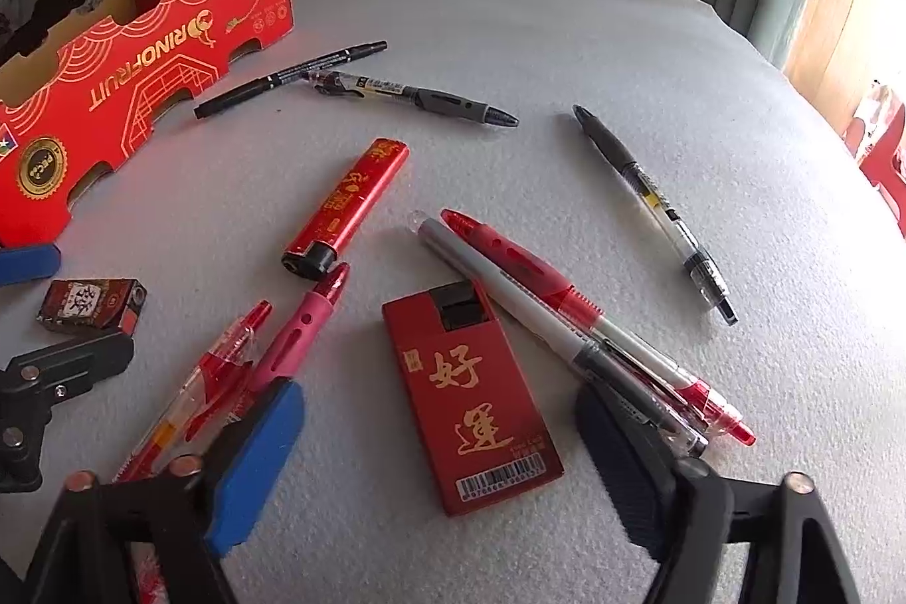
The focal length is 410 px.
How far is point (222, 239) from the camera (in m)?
0.156
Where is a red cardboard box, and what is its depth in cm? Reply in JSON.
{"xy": [488, 444], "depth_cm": 10.2}
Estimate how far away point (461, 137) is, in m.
0.195
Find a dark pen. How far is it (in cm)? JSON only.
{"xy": [348, 54], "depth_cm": 24.5}
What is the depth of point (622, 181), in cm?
18.0
